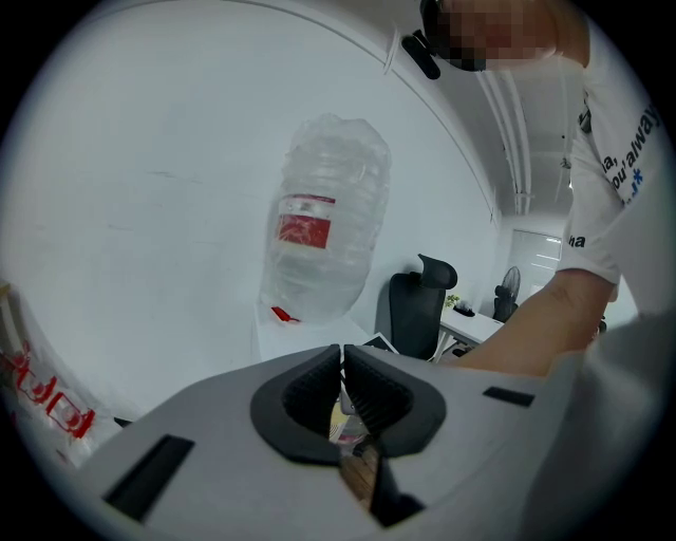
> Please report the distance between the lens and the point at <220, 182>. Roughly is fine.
around 34 cm
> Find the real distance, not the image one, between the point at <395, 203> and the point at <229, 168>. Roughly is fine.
around 65 cm
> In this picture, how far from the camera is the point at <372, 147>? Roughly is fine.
around 26 cm
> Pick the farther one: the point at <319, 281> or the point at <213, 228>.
the point at <213, 228>
